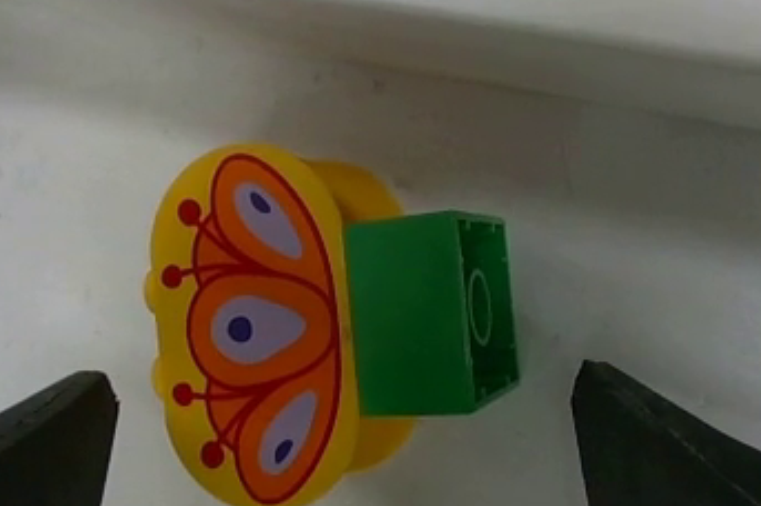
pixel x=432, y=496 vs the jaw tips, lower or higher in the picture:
lower
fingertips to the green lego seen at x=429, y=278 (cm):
3
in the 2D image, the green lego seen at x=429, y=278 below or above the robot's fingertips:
above
